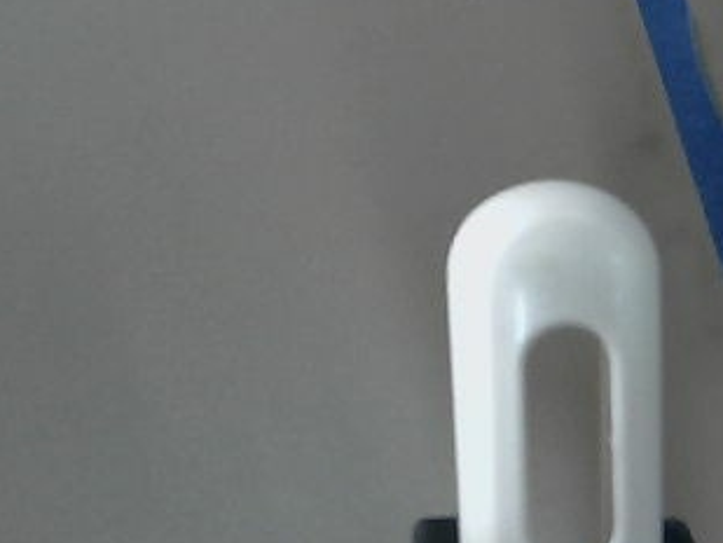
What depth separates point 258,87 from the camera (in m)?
0.228

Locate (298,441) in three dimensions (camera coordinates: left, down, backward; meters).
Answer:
(0.012, 0.034, -0.224)

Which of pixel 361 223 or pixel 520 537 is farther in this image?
pixel 361 223

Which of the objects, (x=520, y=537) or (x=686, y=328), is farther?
(x=686, y=328)

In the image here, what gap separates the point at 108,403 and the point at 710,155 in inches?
5.22

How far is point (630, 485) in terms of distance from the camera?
0.133 m

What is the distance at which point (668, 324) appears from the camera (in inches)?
8.44

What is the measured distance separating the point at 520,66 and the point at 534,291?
0.326 ft

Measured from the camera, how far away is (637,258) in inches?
5.30

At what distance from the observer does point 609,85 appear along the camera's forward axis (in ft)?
0.715

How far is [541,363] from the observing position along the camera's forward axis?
0.211m

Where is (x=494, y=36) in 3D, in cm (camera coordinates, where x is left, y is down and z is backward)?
(-2.8, -4.9, -22.2)

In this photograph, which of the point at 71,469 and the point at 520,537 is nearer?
the point at 520,537

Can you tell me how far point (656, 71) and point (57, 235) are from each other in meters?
0.129

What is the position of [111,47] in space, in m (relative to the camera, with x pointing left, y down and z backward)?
(0.053, -0.047, -0.233)

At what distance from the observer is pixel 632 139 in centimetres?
21.7

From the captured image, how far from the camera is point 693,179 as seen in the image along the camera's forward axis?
8.45 inches

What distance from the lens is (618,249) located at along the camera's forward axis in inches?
5.25

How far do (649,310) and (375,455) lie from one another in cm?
9.8

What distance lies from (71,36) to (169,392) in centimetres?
7.8
